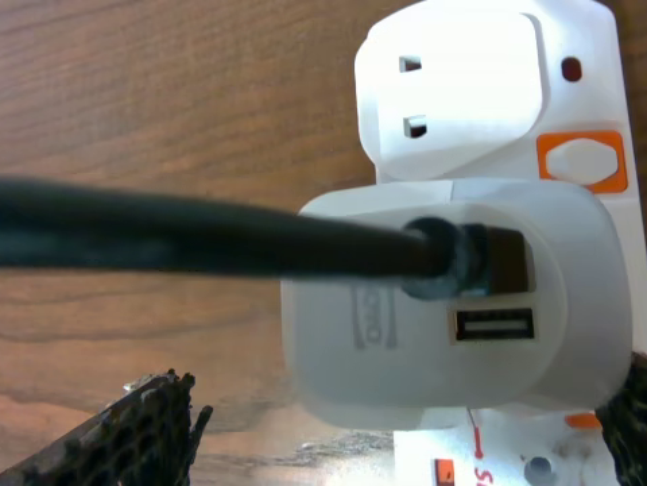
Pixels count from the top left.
1. What is the up/down distance the TCP must travel in the tool frame to align with the white adapter seen at (x=401, y=359), in inches? Format: JSON Positive means up.
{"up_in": 0.7}
2. How far left or right should I steer the arm to line up with the white adapter seen at (x=401, y=359), in inches? Format: JSON Count right as positive.
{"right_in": 0.2}
